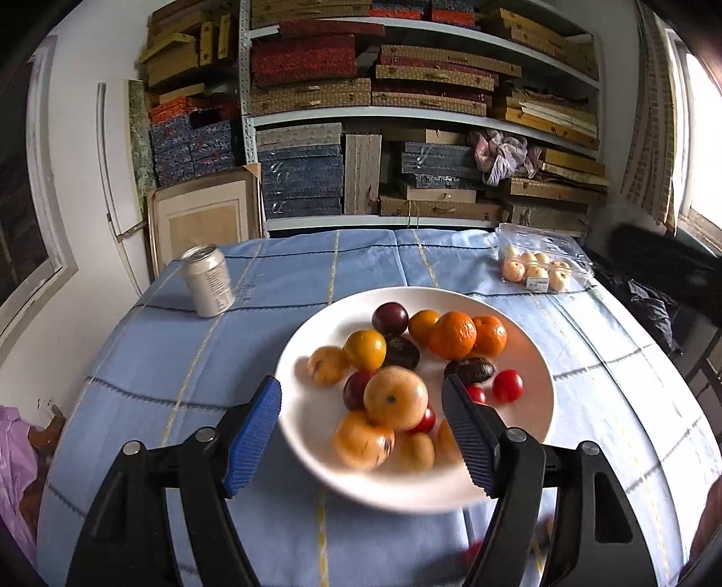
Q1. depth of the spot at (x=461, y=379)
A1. 0.224 m

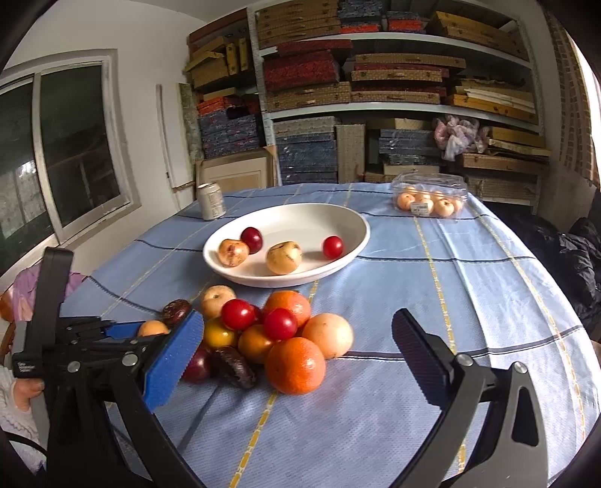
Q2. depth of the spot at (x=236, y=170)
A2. 1.466 m

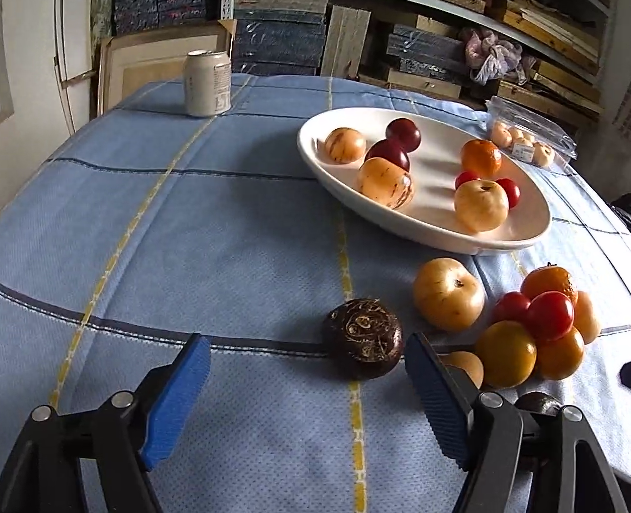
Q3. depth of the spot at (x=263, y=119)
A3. 0.371 m

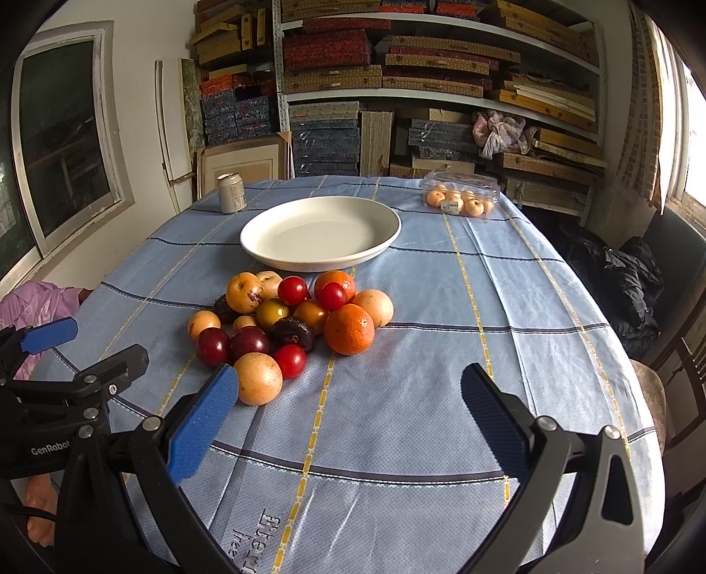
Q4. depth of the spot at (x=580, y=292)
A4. 0.310 m

